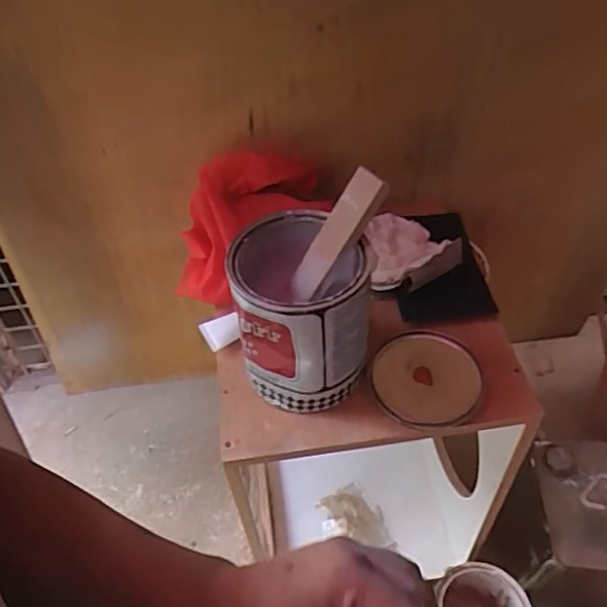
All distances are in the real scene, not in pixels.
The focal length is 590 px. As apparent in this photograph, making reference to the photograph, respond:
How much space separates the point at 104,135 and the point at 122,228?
17.4 centimetres

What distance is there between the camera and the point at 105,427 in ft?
5.195

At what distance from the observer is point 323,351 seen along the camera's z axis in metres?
0.688

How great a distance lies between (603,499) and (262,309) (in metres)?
0.749

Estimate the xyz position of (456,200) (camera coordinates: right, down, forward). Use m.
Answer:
(0.276, -0.187, 1.062)

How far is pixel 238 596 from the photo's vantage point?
333 millimetres

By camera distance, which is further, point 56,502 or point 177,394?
point 177,394

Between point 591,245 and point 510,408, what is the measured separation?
2.087 ft

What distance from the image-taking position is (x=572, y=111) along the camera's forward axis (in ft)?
3.154

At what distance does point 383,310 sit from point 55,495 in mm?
597

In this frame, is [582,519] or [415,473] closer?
[582,519]

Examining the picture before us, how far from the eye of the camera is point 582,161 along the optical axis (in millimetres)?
1052

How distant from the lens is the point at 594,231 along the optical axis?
1.188 metres

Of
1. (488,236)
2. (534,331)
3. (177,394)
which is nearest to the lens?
(488,236)

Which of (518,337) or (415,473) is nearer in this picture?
(415,473)

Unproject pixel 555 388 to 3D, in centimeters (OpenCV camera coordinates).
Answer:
(63.9, 21.6, 149.2)

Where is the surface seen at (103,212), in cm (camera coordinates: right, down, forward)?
(-34.3, -15.6, 100.6)

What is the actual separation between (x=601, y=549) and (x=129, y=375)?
921mm

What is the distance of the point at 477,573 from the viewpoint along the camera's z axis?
104.7 centimetres

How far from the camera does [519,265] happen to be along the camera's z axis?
1232mm

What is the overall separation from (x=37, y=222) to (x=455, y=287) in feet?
2.392

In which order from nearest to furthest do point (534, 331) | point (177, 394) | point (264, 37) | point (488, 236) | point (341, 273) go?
point (341, 273) < point (264, 37) < point (488, 236) < point (534, 331) < point (177, 394)

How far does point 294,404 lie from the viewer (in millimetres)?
763
